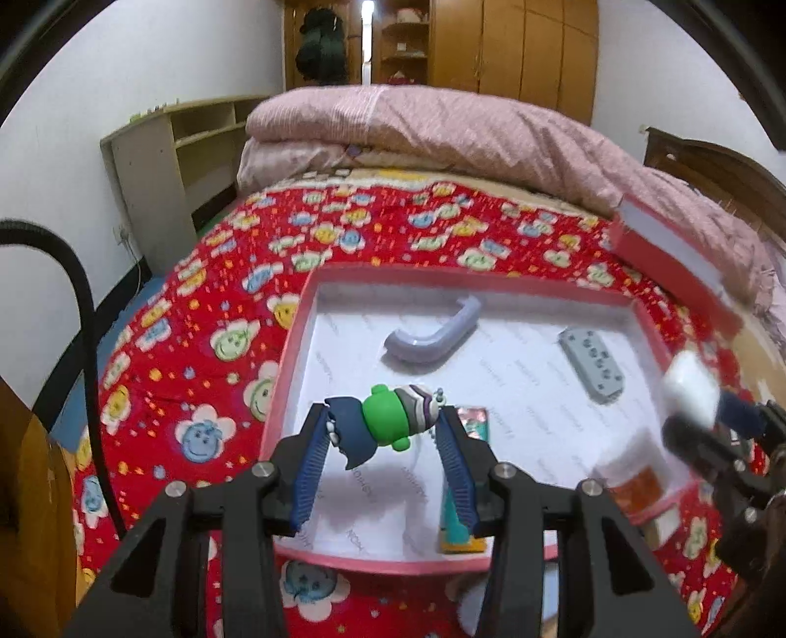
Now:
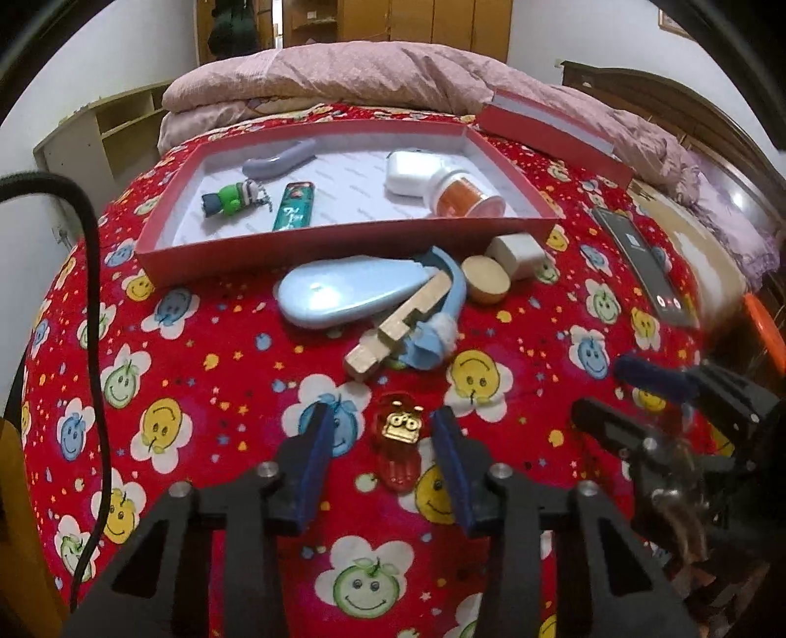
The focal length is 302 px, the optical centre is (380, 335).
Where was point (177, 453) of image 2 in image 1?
out of view
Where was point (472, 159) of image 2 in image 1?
[632, 342]
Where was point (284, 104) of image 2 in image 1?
[388, 158]
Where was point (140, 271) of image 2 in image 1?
hidden
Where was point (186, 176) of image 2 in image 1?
[298, 337]
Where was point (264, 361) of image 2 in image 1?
out of view
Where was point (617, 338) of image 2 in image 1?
[692, 571]
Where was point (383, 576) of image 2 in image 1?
out of view
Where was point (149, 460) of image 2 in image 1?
out of view
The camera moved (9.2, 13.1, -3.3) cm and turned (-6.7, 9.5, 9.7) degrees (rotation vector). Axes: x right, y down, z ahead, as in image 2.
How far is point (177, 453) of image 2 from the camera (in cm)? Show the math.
Match in image 1: out of view, so can't triangulate
Estimated depth ≈ 11.0 cm
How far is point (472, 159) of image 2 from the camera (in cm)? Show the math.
Match in image 1: (632, 342)
Lens distortion: too large to triangulate
Estimated depth ≈ 26.7 cm
